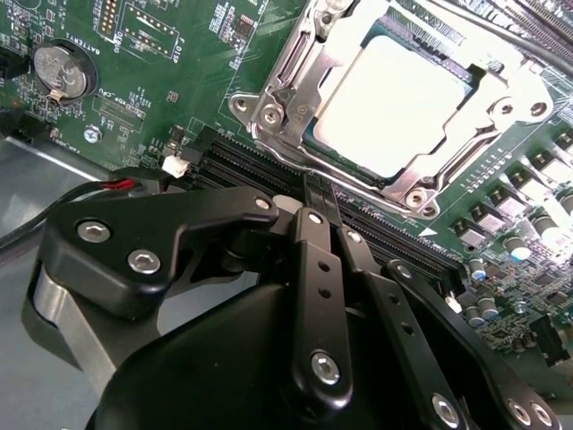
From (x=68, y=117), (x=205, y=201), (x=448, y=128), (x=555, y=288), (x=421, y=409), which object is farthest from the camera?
(x=555, y=288)

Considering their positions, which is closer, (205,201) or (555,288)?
(205,201)

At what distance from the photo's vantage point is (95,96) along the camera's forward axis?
5.70 inches

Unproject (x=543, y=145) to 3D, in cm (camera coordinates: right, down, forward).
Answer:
(9.9, -2.6, 13.4)

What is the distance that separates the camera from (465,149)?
5.24 inches

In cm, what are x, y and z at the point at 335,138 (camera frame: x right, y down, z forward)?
(1.9, -2.8, 13.4)

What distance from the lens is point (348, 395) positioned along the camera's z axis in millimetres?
60

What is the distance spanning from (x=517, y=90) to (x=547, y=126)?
0.86 inches

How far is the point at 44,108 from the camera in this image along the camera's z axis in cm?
15.2

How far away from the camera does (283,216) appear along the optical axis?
120 millimetres

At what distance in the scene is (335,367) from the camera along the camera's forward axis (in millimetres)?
64

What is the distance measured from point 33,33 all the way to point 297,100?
0.341 feet

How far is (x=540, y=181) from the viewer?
138mm

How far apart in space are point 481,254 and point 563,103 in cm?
7.6

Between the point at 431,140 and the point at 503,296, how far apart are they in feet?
0.358

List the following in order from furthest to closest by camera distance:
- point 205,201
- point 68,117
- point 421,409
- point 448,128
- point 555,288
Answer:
1. point 555,288
2. point 68,117
3. point 448,128
4. point 205,201
5. point 421,409

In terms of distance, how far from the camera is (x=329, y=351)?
0.066 meters

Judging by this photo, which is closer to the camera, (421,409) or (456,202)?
(421,409)

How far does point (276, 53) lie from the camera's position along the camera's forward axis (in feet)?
0.415

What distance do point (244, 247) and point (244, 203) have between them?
0.013 meters

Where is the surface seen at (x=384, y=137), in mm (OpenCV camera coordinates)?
(37, -28, 132)

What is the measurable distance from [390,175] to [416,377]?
3.48 inches

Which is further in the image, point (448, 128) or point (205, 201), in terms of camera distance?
point (448, 128)
